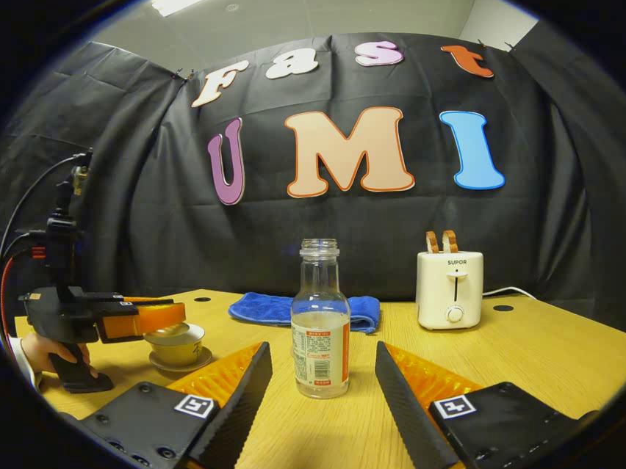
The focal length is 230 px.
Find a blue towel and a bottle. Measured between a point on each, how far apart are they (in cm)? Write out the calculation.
Blue towel: pixel (258, 309), depth ≈ 50.1 cm
Bottle: pixel (319, 310), depth ≈ 20.3 cm
Gap across the image ≈ 18.7 cm
Depth gap = 50.1 - 20.3 = 29.8 cm
Straight-line distance = sqrt(gap across the image^2 + depth gap^2) = sqrt(18.7^2 + 29.8^2) = 35.2 cm
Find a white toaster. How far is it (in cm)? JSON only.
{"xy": [450, 283], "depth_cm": 36.5}
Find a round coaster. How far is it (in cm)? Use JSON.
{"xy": [202, 360], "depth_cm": 24.0}
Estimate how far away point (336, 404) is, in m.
0.19
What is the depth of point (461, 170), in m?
0.55
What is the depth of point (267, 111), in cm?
71.9
